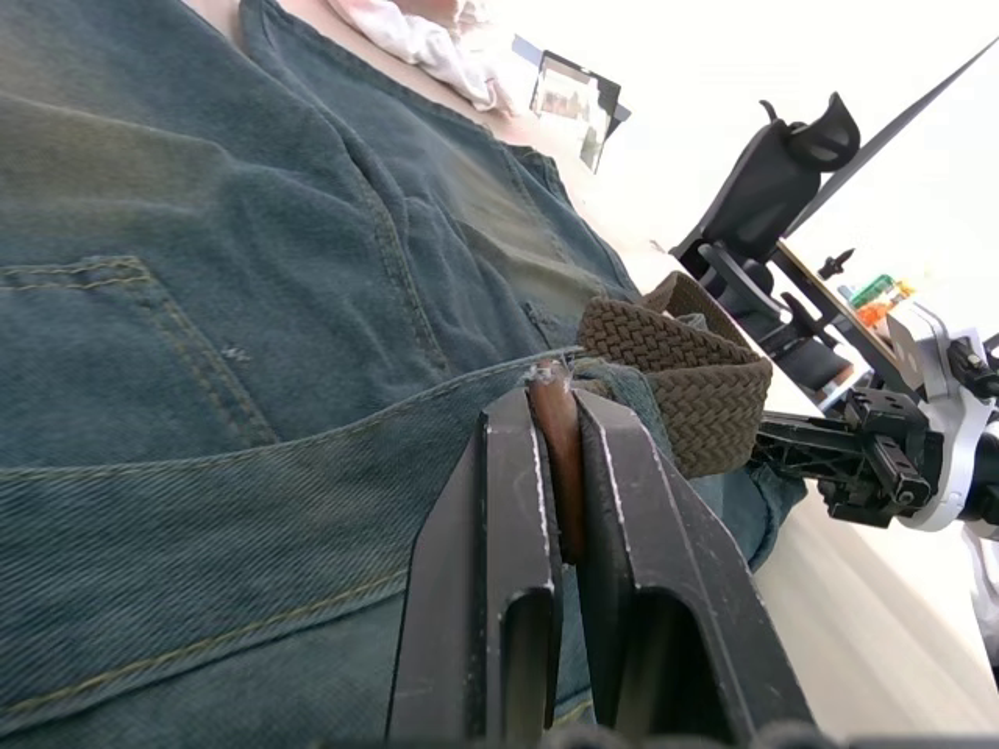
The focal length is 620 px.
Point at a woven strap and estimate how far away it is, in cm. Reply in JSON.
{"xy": [709, 383], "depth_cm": 19.8}
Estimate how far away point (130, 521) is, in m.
0.117
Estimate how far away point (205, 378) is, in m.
0.156
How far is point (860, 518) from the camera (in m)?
0.305
